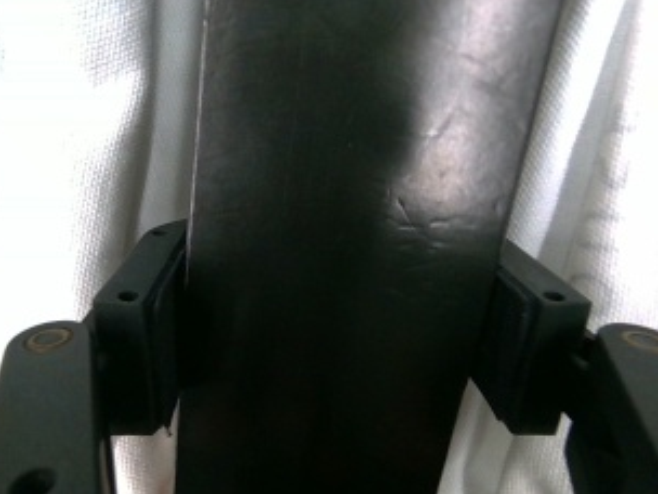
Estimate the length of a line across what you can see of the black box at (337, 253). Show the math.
Actual size: about 4.8 cm
Endpoints: (192, 244), (496, 263)
Size in the image = sqrt((496 - 192)^2 + (263 - 244)^2) = 305 px
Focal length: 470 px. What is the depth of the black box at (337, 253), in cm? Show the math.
Depth = focal length * actual size / size in the image = 470 * 4.8 / 305 = 7.4 cm
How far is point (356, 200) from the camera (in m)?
0.071
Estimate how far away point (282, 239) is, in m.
0.073
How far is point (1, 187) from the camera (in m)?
0.094
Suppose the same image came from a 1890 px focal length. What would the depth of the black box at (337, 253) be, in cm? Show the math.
Depth = focal length * actual size / size in the image = 1890 * 4.8 / 305 = 29.7 cm
